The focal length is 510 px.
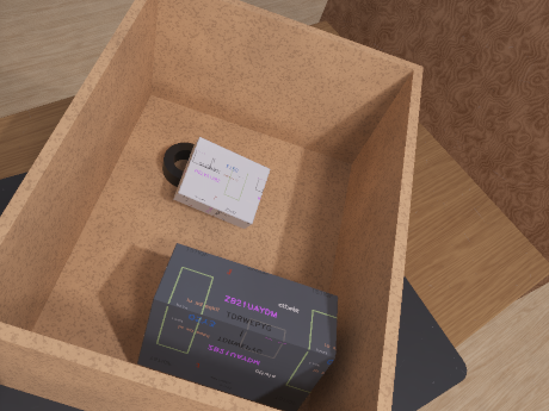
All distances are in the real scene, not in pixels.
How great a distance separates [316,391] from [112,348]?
0.203 meters

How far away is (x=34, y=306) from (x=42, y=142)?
0.727 ft

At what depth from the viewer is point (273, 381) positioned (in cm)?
44.4

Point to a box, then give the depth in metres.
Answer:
(239, 329), 0.407 metres

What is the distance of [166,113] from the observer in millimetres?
652

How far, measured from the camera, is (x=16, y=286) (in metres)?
0.389

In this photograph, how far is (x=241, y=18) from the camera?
0.545 metres

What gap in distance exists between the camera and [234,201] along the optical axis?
0.563 meters

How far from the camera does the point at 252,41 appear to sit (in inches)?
22.25

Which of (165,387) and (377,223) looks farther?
(377,223)

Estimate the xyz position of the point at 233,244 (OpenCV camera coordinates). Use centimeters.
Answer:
(-4.7, 4.5, 57.5)

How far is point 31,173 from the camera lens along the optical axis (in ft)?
1.215

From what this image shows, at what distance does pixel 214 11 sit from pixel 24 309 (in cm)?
35.4

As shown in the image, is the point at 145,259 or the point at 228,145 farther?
the point at 228,145

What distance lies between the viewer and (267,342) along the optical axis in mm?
412

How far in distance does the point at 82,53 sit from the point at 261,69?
136.2 centimetres

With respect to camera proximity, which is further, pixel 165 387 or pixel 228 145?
pixel 228 145

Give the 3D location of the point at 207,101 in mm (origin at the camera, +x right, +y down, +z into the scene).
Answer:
(-86, -132, 651)
